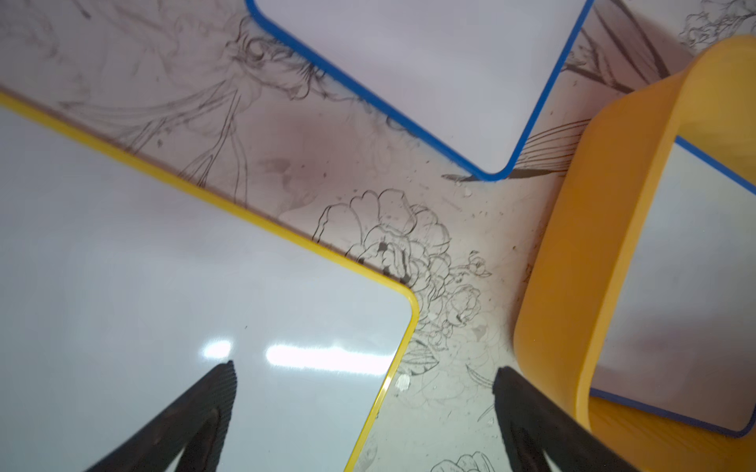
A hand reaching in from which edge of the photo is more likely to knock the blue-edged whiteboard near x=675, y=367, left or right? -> Right
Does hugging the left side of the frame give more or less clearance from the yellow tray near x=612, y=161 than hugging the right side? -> More
